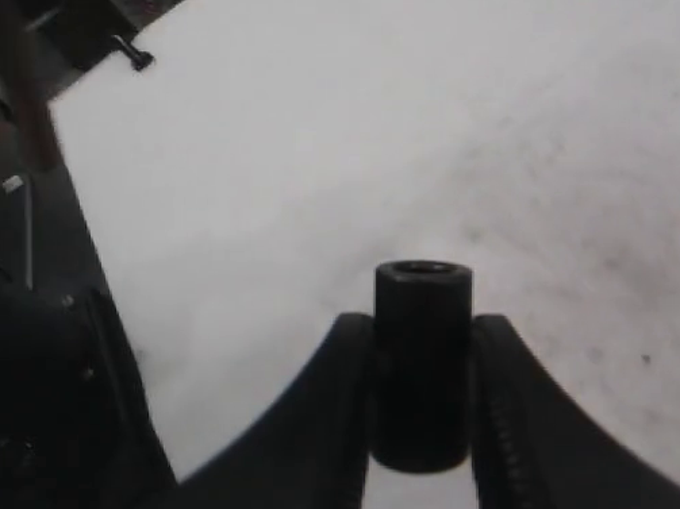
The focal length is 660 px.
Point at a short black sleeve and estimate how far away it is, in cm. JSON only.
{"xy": [422, 336], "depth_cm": 10.7}
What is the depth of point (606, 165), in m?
0.419
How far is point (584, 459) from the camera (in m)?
0.073
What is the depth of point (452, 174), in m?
0.459
